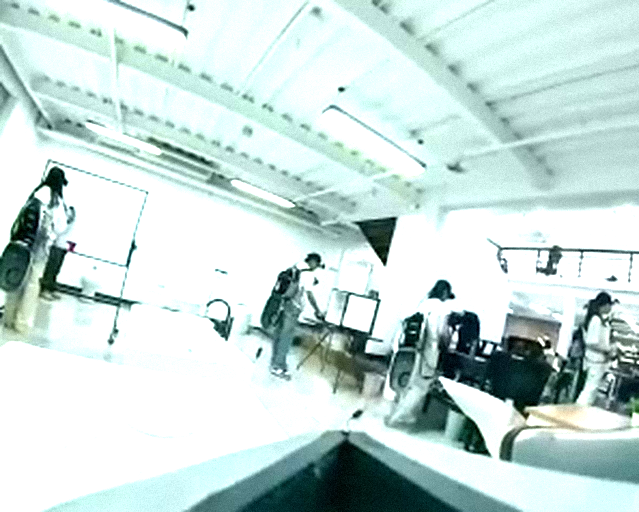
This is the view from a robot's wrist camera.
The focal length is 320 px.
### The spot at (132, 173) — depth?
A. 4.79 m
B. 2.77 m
A. 4.79 m

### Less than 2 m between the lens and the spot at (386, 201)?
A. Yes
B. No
B. No

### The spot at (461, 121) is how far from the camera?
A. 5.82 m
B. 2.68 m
B. 2.68 m

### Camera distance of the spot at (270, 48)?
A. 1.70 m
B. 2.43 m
B. 2.43 m

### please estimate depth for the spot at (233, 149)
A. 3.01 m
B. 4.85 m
B. 4.85 m

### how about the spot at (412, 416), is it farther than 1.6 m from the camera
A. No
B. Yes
B. Yes

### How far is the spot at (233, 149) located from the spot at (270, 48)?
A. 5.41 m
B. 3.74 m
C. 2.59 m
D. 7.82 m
C. 2.59 m

